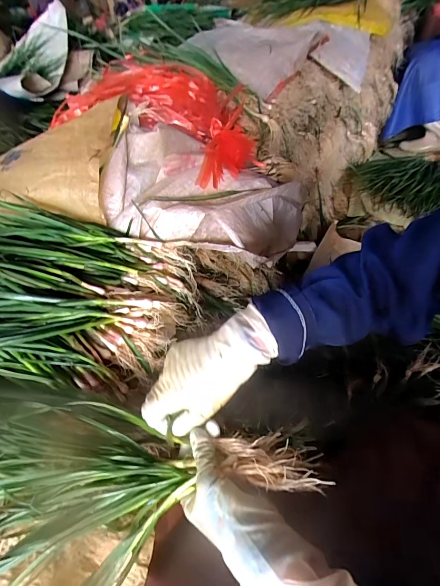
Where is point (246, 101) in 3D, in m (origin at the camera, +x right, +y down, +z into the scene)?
(0.063, -0.456, 0.774)

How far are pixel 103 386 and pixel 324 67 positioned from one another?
1.161 metres

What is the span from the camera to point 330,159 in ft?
3.845

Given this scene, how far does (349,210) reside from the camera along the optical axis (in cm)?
141.8

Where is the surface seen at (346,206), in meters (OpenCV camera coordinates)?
(0.572, -0.393, 1.472)

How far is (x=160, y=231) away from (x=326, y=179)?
2.777 ft

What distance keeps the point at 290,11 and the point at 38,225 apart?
1.275 meters

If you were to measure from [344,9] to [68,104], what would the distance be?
1129mm

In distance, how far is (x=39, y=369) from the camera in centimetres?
44.8

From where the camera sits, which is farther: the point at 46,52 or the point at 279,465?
the point at 46,52

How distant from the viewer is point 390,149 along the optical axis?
6.166 ft

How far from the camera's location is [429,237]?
291 mm

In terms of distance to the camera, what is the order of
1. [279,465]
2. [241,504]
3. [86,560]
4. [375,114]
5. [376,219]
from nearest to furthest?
[241,504] < [279,465] < [86,560] < [376,219] < [375,114]

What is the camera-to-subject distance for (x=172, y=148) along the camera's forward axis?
60.3 centimetres

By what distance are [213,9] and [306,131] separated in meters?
1.048

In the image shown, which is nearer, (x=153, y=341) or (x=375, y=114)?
(x=153, y=341)

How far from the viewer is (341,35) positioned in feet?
3.729

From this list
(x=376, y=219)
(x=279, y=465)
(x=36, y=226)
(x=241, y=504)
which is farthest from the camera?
(x=376, y=219)

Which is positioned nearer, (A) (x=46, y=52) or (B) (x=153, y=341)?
(B) (x=153, y=341)

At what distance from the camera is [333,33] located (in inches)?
41.85

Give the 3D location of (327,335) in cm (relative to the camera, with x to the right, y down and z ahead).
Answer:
(11.9, 4.8, 36.0)

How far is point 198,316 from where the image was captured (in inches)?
22.06

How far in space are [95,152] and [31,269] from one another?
22.5 cm
